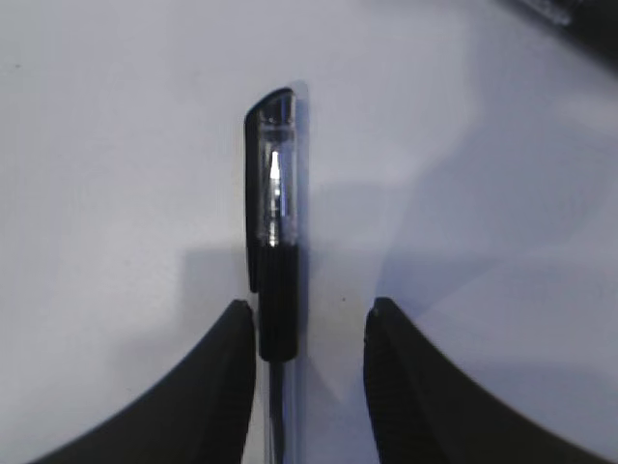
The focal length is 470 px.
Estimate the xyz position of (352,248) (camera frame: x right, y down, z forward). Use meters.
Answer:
(0.011, 0.009, 0.125)

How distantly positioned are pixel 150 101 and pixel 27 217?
1.86 inches

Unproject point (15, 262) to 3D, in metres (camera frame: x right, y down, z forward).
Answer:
(-0.082, 0.013, 0.132)

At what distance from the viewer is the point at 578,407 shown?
0.418ft

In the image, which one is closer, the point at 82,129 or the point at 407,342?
the point at 407,342

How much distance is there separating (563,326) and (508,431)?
70mm

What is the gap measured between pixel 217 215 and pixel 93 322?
4.7 centimetres

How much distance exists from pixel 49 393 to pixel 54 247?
0.043 meters

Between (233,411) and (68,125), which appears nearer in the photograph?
(233,411)

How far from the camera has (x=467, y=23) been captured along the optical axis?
116 millimetres

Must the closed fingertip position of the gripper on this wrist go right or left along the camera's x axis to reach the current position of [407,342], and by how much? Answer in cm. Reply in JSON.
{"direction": "right", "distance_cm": 2.0}

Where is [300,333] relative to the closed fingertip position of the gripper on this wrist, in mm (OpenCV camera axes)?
(-2, 7, 8)

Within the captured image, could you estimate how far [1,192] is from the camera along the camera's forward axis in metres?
0.130

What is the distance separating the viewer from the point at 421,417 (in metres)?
0.070

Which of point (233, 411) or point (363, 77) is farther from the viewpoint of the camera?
point (363, 77)

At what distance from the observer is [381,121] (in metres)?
0.120

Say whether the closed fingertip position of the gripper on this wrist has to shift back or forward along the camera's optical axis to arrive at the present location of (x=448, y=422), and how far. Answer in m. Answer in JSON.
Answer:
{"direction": "back", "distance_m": 0.053}

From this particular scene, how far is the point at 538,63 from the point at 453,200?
0.126ft

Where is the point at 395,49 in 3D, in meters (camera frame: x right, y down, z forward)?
(0.021, -0.040, 0.118)

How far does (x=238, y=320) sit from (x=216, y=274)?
2.8 cm

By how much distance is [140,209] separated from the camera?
0.128m

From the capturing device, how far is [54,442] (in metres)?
0.139

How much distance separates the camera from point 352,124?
0.121 metres

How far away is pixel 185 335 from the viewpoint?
132 mm

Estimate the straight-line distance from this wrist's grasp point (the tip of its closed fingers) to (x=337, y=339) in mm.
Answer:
15
